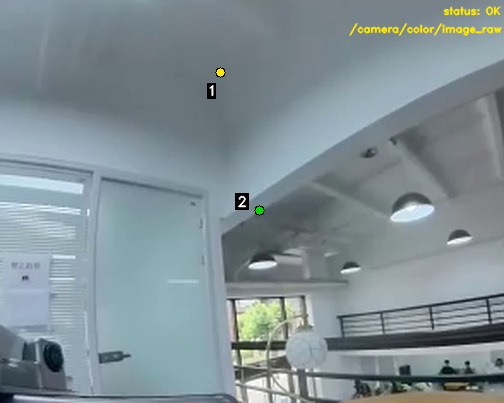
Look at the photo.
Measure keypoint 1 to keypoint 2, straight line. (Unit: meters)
approximately 1.42 meters
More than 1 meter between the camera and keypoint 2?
yes
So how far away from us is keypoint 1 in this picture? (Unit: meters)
approximately 2.60 meters
